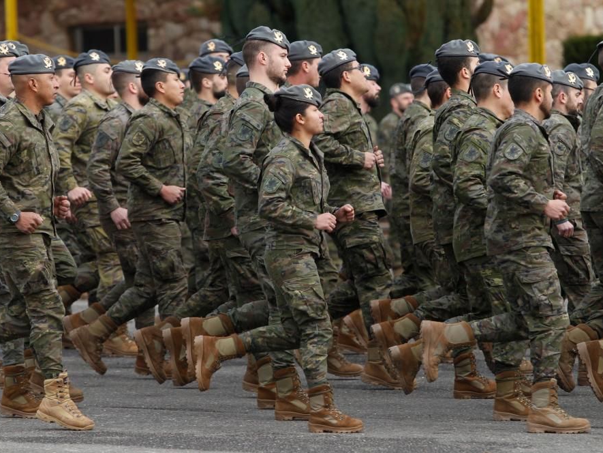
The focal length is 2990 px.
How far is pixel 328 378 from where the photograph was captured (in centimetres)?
2098

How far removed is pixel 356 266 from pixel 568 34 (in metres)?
23.6

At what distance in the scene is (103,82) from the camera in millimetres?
24155

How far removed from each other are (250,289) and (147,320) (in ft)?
10.3

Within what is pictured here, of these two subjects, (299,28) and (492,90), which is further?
(299,28)

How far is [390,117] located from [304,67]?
12.6 m

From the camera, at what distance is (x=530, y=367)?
20126 mm

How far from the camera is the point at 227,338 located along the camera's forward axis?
17.3 metres

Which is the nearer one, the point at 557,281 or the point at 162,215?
the point at 557,281

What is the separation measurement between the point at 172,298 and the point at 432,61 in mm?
15879

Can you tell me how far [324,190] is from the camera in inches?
659

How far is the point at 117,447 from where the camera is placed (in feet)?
49.8

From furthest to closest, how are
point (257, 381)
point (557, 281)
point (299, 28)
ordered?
point (299, 28) → point (257, 381) → point (557, 281)

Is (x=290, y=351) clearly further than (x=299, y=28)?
No

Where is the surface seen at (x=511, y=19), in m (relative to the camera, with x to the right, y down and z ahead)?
(2.98, -2.94, 42.47)

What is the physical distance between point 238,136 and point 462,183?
143 centimetres

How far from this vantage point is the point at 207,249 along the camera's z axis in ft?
71.2

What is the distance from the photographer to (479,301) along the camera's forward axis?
17.6 metres

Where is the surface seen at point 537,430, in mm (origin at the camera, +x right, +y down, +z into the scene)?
(1242, 1071, 15728)

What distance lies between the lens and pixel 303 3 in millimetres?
36750

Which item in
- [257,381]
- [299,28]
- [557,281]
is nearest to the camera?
[557,281]

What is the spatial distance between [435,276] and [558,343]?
4948 millimetres

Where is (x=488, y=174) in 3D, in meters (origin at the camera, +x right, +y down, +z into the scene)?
(1.01, -0.28, 16.19)
